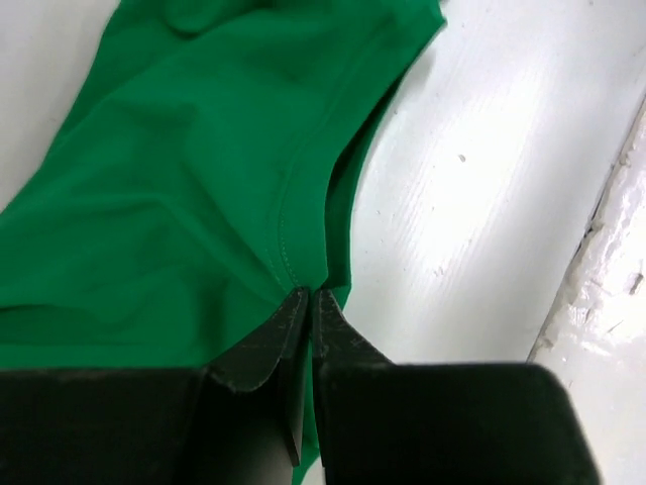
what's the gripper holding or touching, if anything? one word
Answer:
fabric
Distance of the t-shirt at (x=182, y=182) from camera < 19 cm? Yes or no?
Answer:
no
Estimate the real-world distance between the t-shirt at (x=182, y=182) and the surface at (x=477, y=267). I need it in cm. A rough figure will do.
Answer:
around 22 cm
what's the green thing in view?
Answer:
a piece of fabric, likely a t-shirt
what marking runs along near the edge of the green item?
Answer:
a line of stitching
